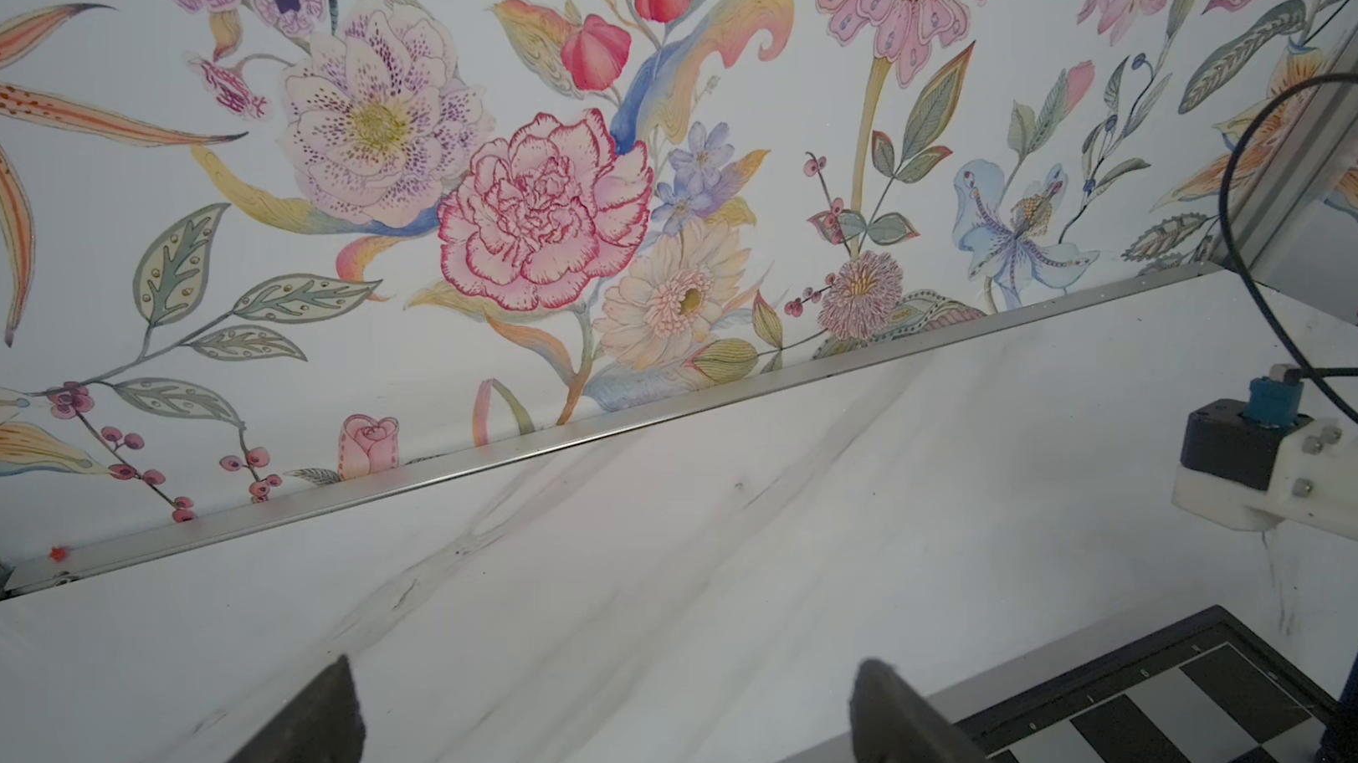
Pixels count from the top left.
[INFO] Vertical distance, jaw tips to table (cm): 22.3
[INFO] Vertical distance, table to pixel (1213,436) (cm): 13.1
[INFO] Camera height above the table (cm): 32.2
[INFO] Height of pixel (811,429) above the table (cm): 0.0
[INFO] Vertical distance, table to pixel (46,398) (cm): 10.3
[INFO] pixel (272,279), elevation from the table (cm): 15.0
